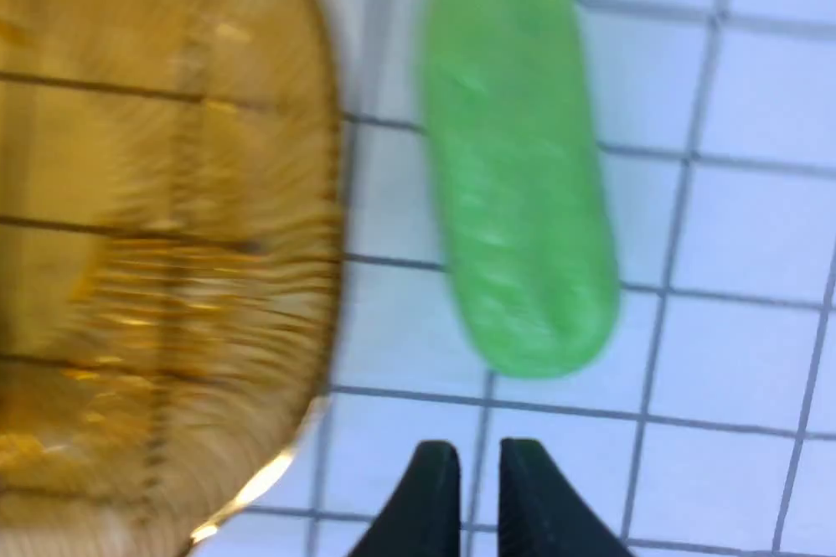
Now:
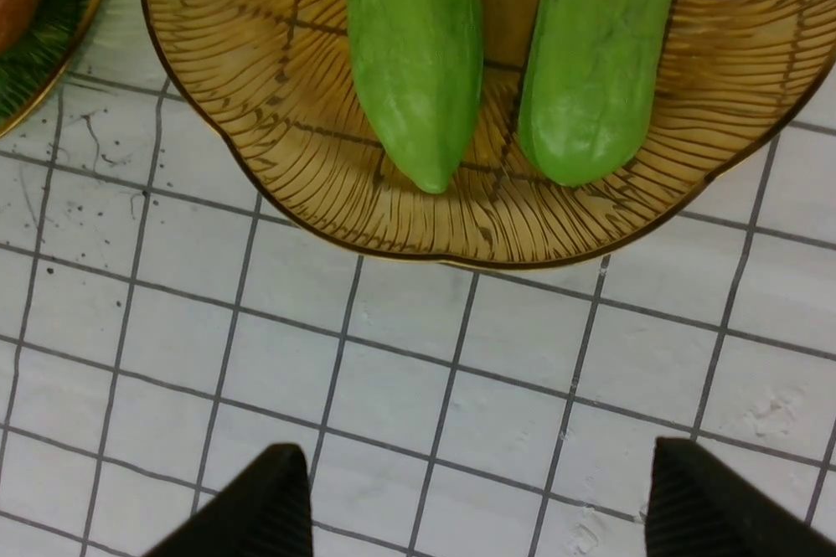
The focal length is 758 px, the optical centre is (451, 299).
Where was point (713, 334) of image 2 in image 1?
out of view
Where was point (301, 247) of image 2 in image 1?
out of view
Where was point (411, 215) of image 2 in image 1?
out of view
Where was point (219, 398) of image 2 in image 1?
out of view
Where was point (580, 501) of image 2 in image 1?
out of view
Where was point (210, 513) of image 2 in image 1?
on the gripper
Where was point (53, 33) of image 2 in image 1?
out of view
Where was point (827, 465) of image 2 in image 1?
out of view
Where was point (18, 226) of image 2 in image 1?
out of view
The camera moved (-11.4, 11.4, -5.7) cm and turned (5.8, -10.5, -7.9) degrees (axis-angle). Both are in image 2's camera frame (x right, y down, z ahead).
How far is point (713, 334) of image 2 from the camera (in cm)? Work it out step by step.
In image 1: out of view, so can't triangulate
Estimated depth ≈ 29.0 cm
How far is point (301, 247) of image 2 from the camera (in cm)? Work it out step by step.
In image 1: out of view, so can't triangulate
Estimated depth ≈ 31.6 cm
